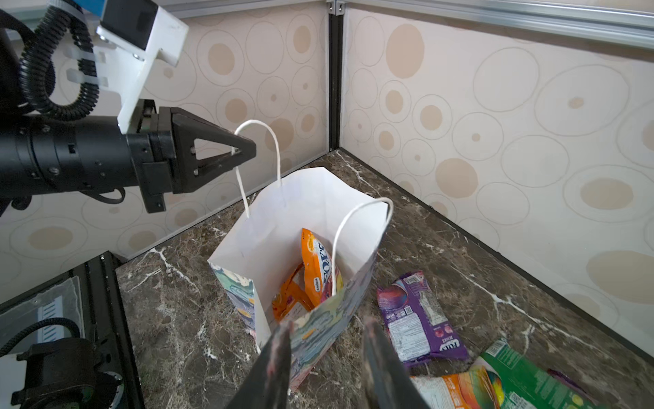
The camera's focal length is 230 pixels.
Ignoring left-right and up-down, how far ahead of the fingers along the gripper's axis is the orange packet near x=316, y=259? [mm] Roughly 233 mm.
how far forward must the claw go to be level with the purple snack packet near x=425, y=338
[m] Estimated 0.196 m.
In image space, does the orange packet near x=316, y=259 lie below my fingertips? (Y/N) N.
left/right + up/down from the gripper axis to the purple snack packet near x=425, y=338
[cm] Move the gripper 17.9 cm to the right and 29.5 cm down.
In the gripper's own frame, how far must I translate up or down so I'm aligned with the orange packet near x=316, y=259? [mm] The up/down offset of the orange packet near x=316, y=259 from the tool axis, in the tool frame, is 158 mm down.
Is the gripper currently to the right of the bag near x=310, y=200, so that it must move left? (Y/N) Y
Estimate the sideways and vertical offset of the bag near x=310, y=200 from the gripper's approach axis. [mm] To line the gripper up with the bag near x=310, y=200 in its own frame, it should move 22 mm to the left and 75 mm down.
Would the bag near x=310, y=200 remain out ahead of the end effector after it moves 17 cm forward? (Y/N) Y
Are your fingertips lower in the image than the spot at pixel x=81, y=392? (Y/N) N.
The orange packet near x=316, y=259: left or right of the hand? Left, no doubt.
